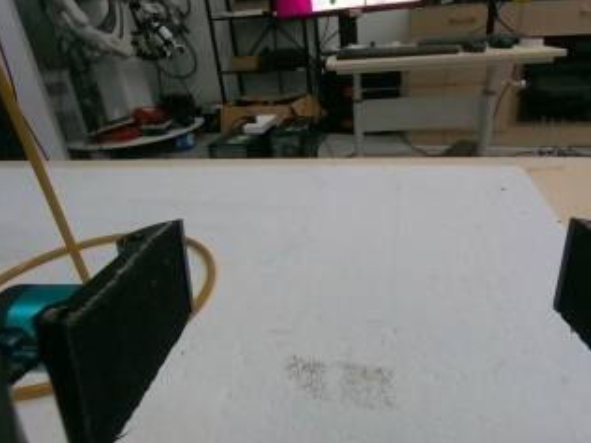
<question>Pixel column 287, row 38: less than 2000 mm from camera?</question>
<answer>no</answer>
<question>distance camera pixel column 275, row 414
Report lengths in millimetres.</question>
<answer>It's 184 mm away.</answer>
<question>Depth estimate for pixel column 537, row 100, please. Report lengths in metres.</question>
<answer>2.200 m or so.</answer>
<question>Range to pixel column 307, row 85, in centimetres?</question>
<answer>About 294.9 cm from the camera.</answer>
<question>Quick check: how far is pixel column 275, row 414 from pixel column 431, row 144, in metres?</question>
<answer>That's roughly 2.378 m.</answer>
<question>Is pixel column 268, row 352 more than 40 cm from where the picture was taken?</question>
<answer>no</answer>
